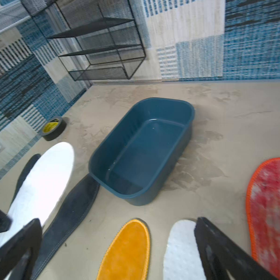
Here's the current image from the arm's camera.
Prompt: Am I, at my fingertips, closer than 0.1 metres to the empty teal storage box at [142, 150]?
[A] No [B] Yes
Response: A

